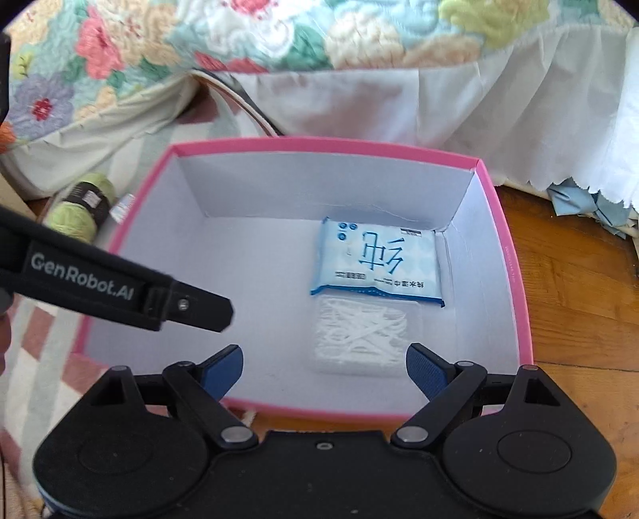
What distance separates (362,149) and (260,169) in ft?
0.313

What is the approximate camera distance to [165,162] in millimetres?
228

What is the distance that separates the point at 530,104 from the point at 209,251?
0.380 metres

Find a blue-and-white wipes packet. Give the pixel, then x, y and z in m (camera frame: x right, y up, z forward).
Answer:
(380,263), at (0.051, 0.016, 0.270)

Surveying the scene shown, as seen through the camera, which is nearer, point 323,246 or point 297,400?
point 297,400

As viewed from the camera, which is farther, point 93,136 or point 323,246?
point 93,136

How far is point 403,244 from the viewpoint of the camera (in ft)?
0.904

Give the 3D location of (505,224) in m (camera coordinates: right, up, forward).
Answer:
(0.128, 0.040, 0.180)

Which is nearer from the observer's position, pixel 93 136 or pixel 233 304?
pixel 233 304

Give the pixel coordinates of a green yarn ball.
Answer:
[81,208]

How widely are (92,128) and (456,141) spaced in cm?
55.7

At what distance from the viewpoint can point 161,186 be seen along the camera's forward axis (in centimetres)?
23.1

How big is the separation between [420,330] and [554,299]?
182 millimetres

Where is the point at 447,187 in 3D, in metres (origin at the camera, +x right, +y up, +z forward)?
(0.114, 0.086, 0.249)

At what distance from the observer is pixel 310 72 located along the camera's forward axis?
0.219 metres

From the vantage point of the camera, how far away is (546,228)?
0.311 metres

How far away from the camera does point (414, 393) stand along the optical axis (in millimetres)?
231

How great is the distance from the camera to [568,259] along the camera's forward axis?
290 millimetres

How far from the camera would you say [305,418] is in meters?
0.227
